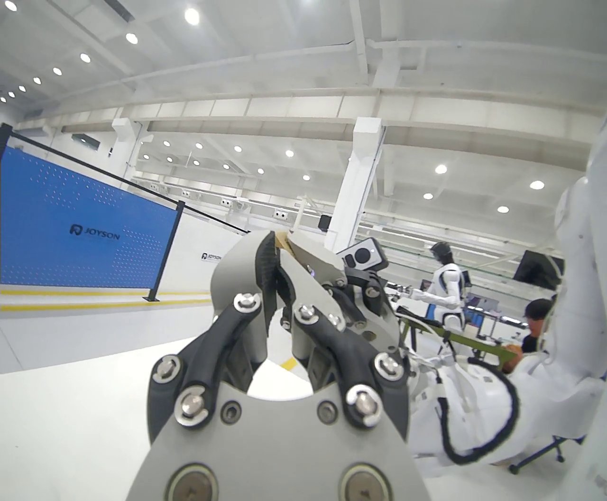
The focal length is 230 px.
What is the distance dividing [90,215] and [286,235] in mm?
2160

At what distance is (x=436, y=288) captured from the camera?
87.68 inches

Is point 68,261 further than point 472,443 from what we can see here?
Yes

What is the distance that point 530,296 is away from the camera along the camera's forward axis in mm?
5582

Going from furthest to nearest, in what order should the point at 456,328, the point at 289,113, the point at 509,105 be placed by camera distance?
the point at 289,113, the point at 509,105, the point at 456,328

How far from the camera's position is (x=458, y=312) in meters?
2.019

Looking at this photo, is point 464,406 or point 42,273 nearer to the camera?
point 464,406

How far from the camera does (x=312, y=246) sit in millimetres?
197

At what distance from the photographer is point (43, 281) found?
1516mm

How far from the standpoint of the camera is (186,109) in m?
5.574

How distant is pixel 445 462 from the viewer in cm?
25.8

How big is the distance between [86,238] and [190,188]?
20.581 feet

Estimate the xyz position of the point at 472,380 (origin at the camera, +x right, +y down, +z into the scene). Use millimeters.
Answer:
(238, 163, 275)

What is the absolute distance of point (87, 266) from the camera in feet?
5.750

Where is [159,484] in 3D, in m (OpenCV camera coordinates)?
(-0.031, 0.056, 0.050)

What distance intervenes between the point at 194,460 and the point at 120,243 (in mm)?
2357

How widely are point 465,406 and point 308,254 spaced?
0.284m

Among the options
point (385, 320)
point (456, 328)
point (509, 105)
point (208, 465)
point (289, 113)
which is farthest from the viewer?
point (289, 113)

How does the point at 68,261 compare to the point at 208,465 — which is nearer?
the point at 208,465

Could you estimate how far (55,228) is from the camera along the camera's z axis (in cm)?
151.9

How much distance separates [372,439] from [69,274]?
234.3 cm

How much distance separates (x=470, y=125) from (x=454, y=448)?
4.540 metres

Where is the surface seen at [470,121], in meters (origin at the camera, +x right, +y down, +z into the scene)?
(2.804, -2.015, 3.270)
